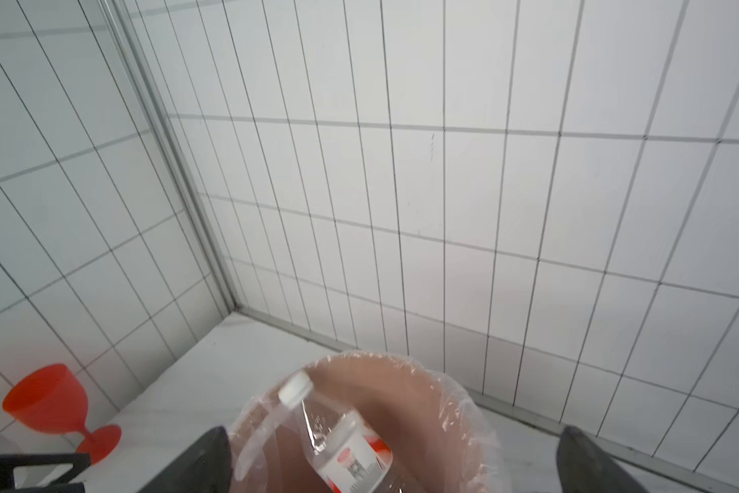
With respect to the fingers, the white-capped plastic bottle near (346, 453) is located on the left.
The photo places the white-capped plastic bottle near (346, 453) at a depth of 353 millimeters.
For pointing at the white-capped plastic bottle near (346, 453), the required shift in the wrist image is down.
